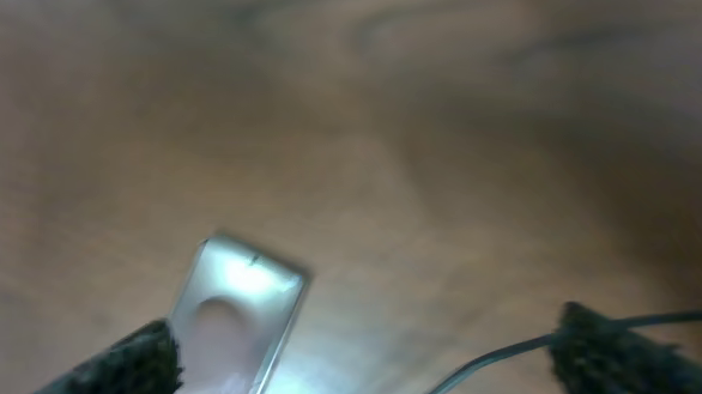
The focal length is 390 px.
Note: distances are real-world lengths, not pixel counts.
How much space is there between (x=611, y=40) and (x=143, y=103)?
13.09 inches

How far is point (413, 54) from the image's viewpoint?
269mm

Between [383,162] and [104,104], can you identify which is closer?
[383,162]

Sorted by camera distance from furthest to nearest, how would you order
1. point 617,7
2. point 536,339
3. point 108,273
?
point 108,273, point 617,7, point 536,339

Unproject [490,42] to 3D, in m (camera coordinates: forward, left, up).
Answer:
(0.262, -0.095, 0.105)

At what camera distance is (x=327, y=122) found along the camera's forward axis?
271 millimetres

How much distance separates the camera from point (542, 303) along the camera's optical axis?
233 millimetres

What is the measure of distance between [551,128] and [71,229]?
1.140ft

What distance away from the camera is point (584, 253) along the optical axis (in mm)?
233

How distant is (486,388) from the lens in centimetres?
23.0

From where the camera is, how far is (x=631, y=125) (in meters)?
0.240

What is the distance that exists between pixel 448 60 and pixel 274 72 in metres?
0.123

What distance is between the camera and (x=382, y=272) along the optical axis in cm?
25.0

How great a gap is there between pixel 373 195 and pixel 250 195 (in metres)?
0.086

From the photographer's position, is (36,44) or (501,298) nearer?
(501,298)

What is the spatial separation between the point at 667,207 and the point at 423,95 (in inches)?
6.48

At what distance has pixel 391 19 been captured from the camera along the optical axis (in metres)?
0.275

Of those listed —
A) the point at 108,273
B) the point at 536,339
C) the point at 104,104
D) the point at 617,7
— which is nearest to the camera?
the point at 536,339

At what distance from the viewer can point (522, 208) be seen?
24.3 cm

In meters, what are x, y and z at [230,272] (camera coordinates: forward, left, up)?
(0.265, 0.082, -0.052)

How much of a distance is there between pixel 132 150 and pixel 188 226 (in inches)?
3.00

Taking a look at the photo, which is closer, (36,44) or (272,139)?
(272,139)

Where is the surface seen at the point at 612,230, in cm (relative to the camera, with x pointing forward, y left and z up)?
(23.3, -16.0, -2.0)
